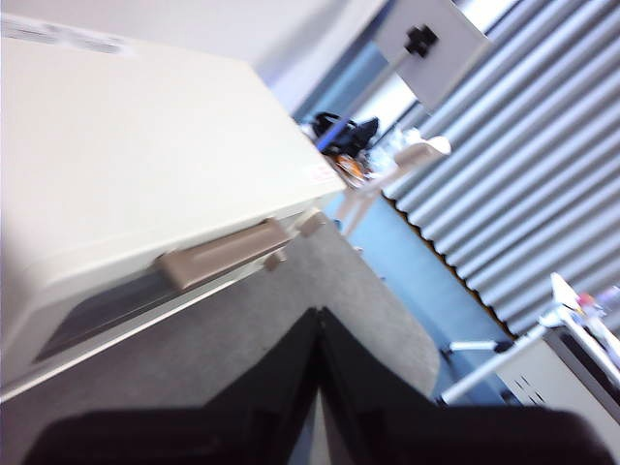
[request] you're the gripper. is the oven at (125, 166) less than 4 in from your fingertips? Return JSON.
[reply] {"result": false}
